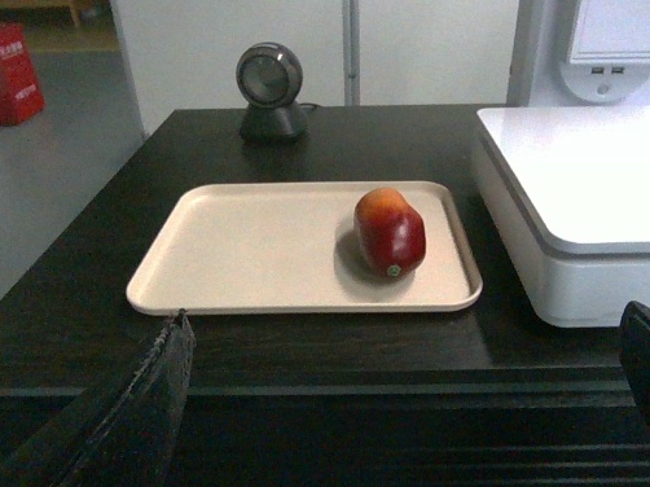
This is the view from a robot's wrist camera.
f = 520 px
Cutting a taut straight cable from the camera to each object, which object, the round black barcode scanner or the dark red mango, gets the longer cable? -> The round black barcode scanner.
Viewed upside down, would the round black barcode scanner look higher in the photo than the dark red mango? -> No.
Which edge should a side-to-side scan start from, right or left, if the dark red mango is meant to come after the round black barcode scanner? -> Left.
